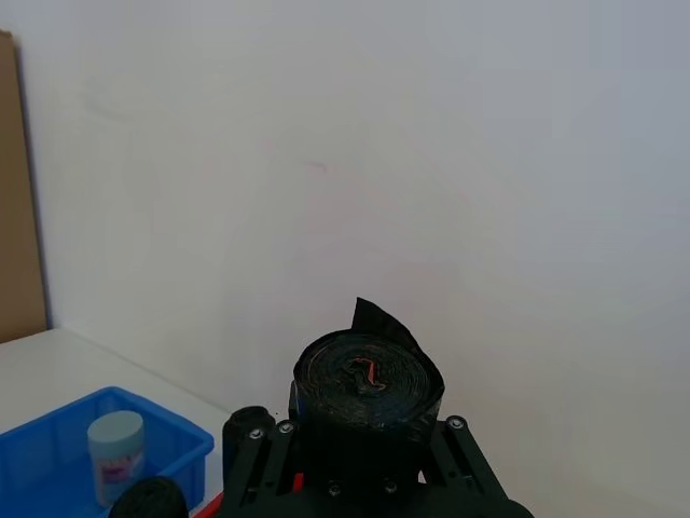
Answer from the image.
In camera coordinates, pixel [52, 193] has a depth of 71 centimetres.
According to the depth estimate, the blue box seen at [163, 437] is 46 centimetres from the camera.
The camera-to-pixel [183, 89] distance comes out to 51 centimetres.
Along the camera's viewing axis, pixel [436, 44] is 35 centimetres out.
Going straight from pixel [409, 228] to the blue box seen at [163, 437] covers 34 centimetres.
